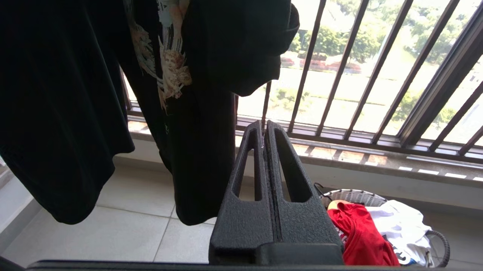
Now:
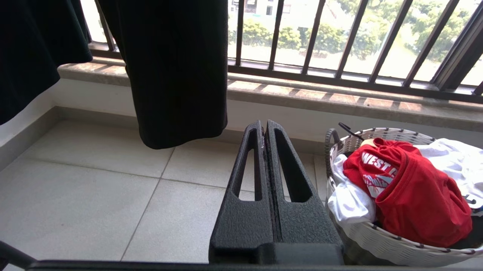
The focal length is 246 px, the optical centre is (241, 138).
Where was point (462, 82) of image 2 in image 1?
[422, 136]
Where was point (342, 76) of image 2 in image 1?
[321, 134]
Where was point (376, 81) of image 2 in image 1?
[349, 138]
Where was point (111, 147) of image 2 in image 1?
[128, 188]
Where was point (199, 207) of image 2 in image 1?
[202, 244]
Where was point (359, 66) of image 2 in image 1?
[335, 125]
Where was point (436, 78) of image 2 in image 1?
[401, 133]
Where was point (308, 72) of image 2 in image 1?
[293, 129]
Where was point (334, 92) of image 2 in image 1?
[315, 145]
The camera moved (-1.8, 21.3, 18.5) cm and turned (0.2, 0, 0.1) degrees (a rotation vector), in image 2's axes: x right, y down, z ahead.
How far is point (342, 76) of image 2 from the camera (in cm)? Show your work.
Same point in image 1: (321, 134)
Lens distortion: small
Corrected for the turn = (321, 134) rotated by (-0.2, 0, -0.1) degrees = (321, 135)
Disparity in y = 135 - 76 = 59 px
Pixels from centre = 135 - 138 = -3 px
Depth = (focal length × move down - pixels from centre × move ahead) / disparity = (246 × 21.3 - (-3) × 18.5) / 59 = (5239.8 - (-55.5)) / 59 = 5295.3 / 59 = 89.8 cm
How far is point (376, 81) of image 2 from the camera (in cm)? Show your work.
Same point in image 1: (349, 138)
Lens distortion: small
Corrected for the turn = (349, 138) rotated by (-0.2, 0, -0.1) degrees = (349, 139)
Disparity in y = 139 - 81 = 58 px
Pixels from centre = 139 - 138 = 1 px
Depth = (focal length × move down - pixels from centre × move ahead) / disparity = (246 × 21.3 - 1 × 18.5) / 58 = (5239.8 - 18.5) / 58 = 5221.3 / 58 = 90.0 cm
